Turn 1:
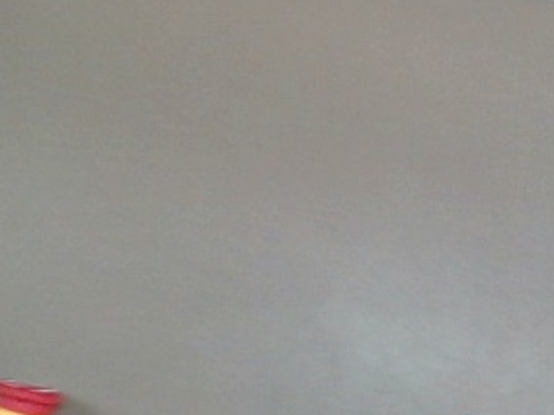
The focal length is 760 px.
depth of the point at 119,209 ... 18.9 inches
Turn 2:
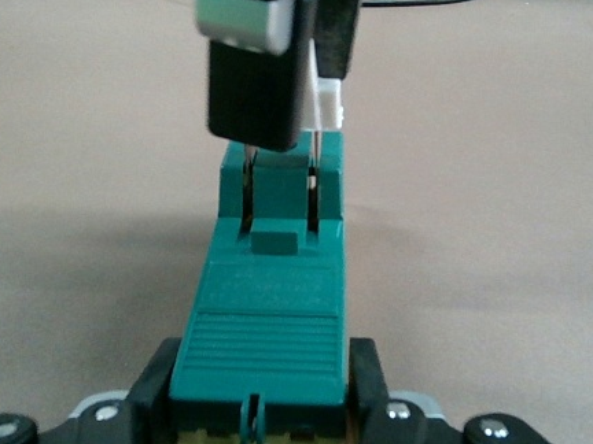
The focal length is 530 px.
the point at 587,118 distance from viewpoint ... 11.9 inches
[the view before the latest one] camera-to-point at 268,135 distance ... 19.4 inches
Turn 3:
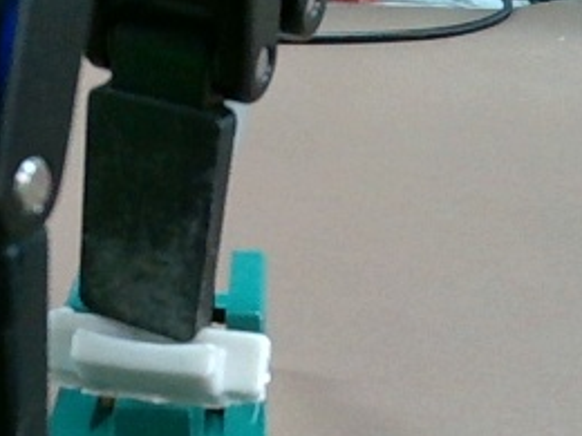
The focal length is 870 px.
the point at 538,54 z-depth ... 20.0 inches
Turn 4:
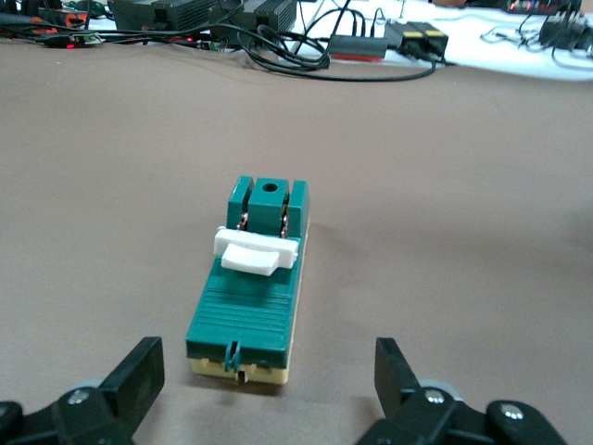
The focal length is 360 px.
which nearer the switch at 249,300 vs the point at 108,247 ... the switch at 249,300
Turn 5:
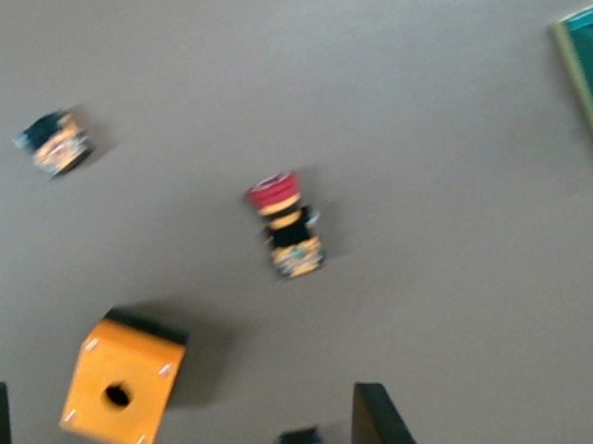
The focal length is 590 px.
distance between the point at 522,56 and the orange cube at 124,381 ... 14.9 inches
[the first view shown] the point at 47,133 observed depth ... 19.5 inches
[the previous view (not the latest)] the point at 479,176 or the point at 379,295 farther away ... the point at 479,176
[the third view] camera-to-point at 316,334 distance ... 9.9 inches
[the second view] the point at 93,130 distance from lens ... 11.5 inches
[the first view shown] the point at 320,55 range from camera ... 19.9 inches
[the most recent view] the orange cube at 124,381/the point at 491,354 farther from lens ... the point at 491,354
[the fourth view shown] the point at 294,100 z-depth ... 16.9 inches
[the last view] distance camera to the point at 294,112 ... 17.6 inches
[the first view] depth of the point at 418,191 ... 18.9 inches
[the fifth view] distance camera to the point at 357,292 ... 18.8 inches
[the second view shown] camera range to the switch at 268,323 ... 5.7 inches
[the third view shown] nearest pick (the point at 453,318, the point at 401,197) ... the point at 453,318
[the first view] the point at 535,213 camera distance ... 18.6 inches
